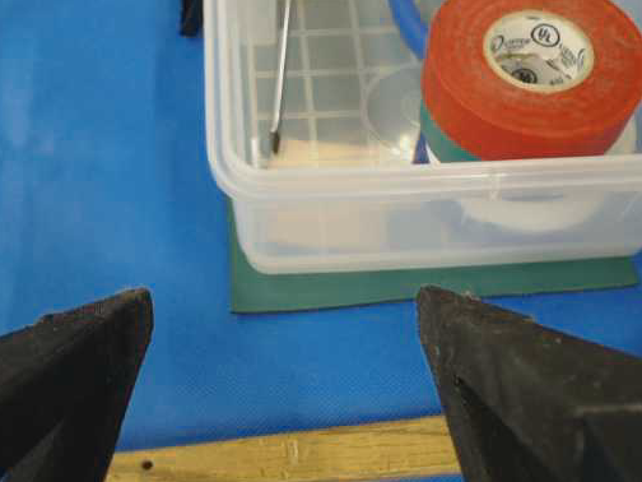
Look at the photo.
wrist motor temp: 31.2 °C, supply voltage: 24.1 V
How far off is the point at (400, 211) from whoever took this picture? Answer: 288 mm
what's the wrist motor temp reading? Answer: 31.2 °C
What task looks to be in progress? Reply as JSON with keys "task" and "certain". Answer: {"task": "possibly reaching toward a clear plastic bin or its contents", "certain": false}
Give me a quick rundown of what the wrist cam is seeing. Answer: A clear plastic bin sits on a green mat over a blue surface, with rolls of red and green tape and a thin metal-shafted tool inside. Two dark gripper fingers come in from the lower left and right. A strip of wood runs along the bottom of the view.
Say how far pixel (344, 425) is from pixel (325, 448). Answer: 13 mm
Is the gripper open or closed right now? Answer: Open, nothing between the fingers
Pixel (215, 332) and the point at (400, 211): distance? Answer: 86 mm
